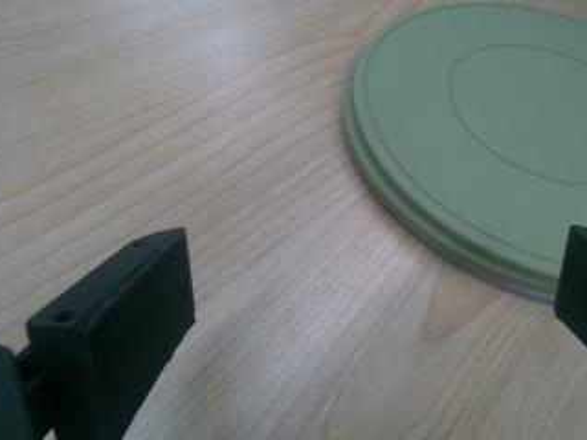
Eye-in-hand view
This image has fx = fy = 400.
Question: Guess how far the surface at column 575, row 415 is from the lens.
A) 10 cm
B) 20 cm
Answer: A) 10 cm

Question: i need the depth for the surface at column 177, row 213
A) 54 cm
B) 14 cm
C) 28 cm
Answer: B) 14 cm

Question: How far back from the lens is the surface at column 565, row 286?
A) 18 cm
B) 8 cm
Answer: B) 8 cm

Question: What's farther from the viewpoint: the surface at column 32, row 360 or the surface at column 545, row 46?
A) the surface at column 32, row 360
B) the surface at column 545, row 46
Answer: B) the surface at column 545, row 46

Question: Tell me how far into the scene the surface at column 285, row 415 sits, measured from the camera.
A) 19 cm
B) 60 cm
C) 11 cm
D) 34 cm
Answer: C) 11 cm

